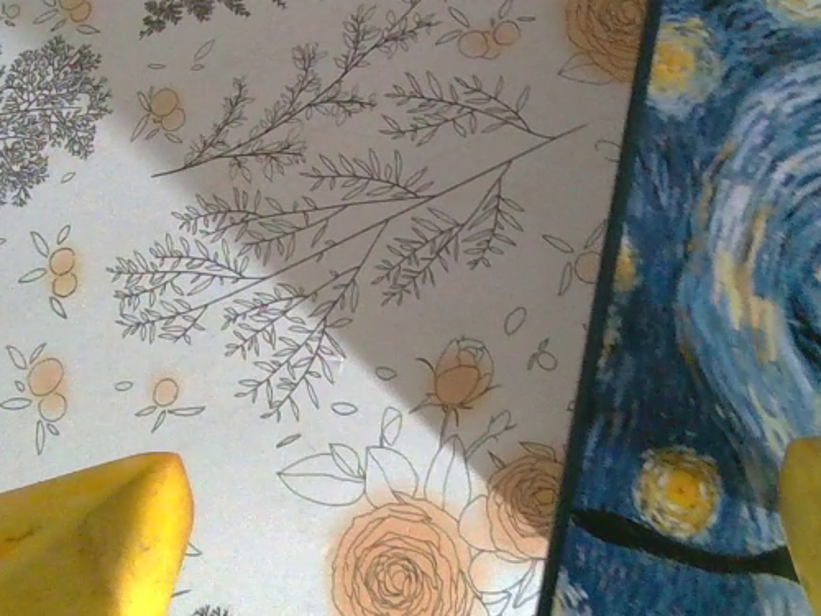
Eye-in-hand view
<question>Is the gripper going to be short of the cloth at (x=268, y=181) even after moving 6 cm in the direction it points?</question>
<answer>Yep</answer>
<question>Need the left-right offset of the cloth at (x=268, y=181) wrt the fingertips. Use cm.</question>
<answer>Left: 6.5 cm</answer>
